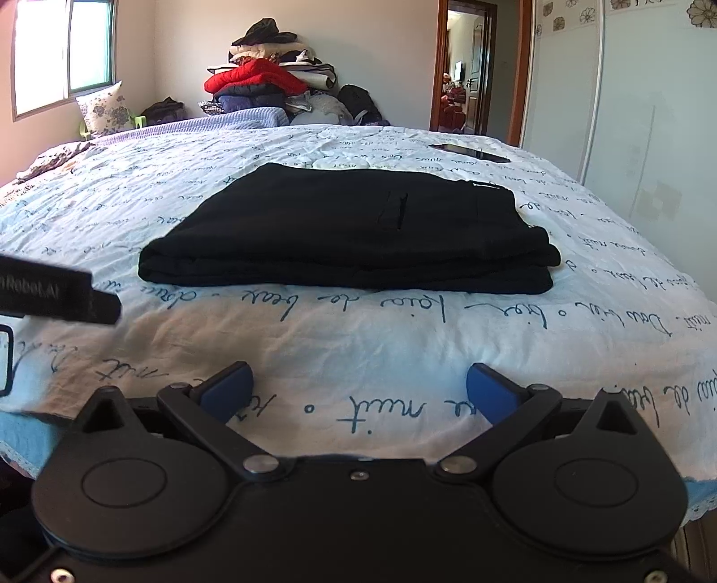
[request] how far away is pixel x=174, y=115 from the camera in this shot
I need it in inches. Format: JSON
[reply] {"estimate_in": 97.2}
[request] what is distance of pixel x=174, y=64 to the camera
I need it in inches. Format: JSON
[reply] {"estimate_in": 89.7}
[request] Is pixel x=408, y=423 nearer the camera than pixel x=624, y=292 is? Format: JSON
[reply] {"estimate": true}
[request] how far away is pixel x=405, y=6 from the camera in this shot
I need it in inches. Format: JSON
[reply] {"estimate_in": 76.8}
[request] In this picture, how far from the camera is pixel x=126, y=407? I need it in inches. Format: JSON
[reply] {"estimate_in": 2.6}
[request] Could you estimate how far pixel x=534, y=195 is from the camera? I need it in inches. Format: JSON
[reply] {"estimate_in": 14.8}
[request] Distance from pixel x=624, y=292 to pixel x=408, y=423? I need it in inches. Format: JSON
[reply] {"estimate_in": 7.9}
